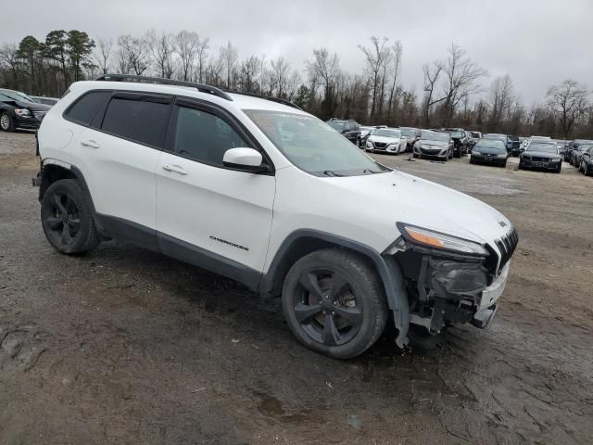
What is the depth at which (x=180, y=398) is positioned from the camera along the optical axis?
275cm

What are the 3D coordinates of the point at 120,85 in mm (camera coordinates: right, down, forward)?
(-1767, -1375, 4543)

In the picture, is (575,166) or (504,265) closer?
(504,265)

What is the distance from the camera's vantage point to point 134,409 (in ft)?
8.60

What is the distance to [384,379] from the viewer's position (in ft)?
10.3

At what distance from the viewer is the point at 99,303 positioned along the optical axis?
12.8 feet

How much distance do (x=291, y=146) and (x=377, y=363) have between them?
1814 mm

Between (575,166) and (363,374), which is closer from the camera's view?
(363,374)

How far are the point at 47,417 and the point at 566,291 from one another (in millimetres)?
5134

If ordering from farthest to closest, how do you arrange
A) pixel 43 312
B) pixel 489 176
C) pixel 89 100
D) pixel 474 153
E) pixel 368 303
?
1. pixel 474 153
2. pixel 489 176
3. pixel 89 100
4. pixel 43 312
5. pixel 368 303

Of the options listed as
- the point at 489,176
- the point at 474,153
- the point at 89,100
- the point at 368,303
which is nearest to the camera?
the point at 368,303

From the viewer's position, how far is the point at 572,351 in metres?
3.72

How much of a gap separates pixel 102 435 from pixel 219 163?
2085 millimetres

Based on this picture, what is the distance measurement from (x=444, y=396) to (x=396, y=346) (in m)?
0.64

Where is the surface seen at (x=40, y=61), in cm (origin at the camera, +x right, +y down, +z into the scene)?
(-3554, -2230, 6262)

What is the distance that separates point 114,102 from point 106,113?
0.45 feet

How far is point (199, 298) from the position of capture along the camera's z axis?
13.7 feet

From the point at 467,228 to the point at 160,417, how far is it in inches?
88.1

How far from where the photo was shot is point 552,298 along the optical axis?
191 inches

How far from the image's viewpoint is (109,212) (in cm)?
435

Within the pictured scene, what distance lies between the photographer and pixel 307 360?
3.29 meters

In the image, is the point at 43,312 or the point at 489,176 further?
the point at 489,176

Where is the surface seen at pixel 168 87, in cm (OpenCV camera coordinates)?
(-118, -124, 416)
